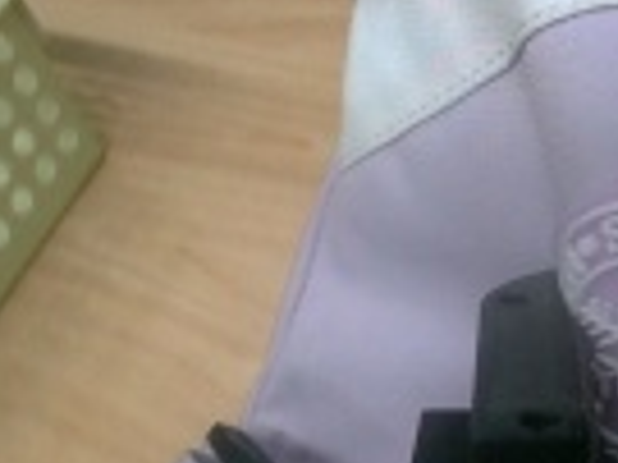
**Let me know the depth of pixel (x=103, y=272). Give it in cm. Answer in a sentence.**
From the viewpoint of this photo, pixel (x=103, y=272) is 38.5 cm away.

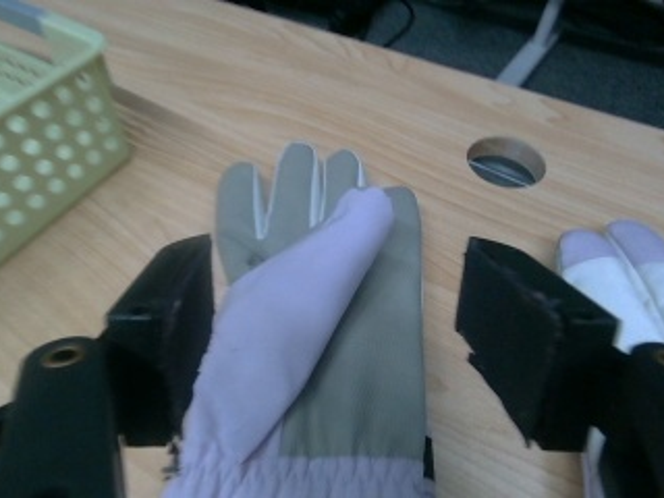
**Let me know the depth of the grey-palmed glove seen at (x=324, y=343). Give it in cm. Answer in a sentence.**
From the viewpoint of this photo, the grey-palmed glove seen at (x=324, y=343) is 18.8 cm away.

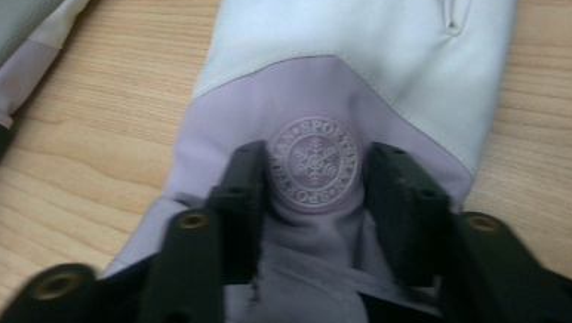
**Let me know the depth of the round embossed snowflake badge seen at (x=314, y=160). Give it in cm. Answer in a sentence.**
From the viewpoint of this photo, the round embossed snowflake badge seen at (x=314, y=160) is 8.6 cm away.

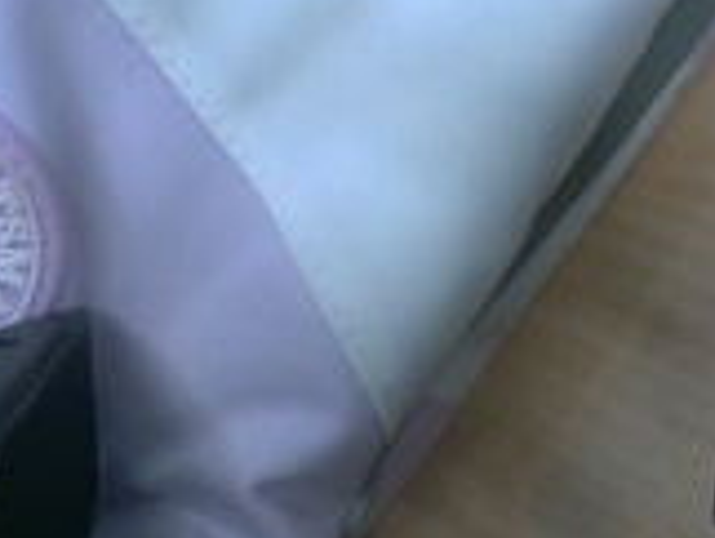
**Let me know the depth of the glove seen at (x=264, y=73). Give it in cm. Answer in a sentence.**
From the viewpoint of this photo, the glove seen at (x=264, y=73) is 9.0 cm away.

